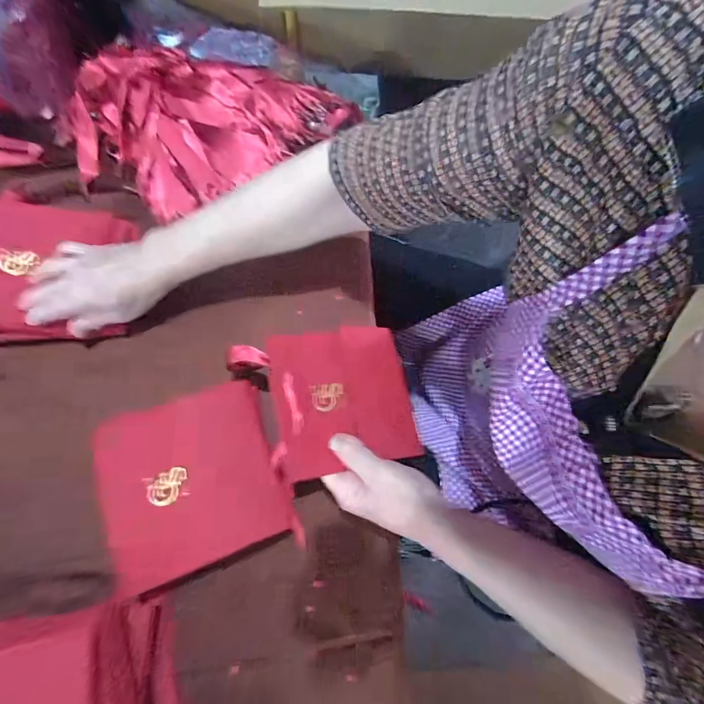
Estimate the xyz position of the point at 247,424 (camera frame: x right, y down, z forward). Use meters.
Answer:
(-0.102, 0.070, 0.349)

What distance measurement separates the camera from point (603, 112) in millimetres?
174

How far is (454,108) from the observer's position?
23.5 centimetres

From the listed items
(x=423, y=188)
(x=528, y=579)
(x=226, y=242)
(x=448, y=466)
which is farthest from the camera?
(x=448, y=466)

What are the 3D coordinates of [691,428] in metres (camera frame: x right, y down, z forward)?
(0.166, 0.037, 0.176)

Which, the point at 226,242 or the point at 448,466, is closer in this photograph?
the point at 226,242

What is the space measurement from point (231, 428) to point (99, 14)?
621 mm

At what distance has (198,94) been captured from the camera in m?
0.43

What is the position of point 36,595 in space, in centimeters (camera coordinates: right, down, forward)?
(-27.0, 20.9, 30.8)

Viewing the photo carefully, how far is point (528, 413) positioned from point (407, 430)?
120mm

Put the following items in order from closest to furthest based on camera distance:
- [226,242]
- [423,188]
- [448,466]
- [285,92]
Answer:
1. [423,188]
2. [226,242]
3. [448,466]
4. [285,92]

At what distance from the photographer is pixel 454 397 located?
0.46m

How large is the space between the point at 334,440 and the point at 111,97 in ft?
1.72

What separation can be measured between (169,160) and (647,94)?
481 mm

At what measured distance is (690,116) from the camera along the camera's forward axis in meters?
0.15

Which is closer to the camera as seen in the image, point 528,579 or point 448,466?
point 528,579

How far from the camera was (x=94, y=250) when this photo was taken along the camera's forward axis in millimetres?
378

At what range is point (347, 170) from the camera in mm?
302

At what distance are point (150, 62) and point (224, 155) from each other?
162 mm

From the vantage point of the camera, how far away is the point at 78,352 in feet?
1.28

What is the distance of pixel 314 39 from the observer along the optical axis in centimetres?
57.7

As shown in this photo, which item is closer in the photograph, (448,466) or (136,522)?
(136,522)
